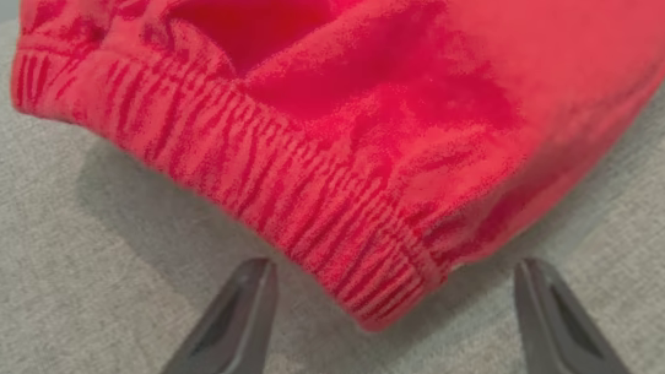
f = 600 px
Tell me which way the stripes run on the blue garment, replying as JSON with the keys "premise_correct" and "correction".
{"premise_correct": false, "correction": "The garment is plain red, not blue, and has no stripes."}

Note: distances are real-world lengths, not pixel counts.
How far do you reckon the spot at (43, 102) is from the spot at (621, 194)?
I get 13.9 cm.

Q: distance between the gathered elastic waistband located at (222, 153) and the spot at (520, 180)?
Close to 5.5 cm.

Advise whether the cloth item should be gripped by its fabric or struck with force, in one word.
Gripped

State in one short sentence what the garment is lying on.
The garment is lying on a grey woven-looking surface.

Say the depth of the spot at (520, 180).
It's about 11.1 cm away.

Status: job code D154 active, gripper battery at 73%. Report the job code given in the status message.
The job code is D154.

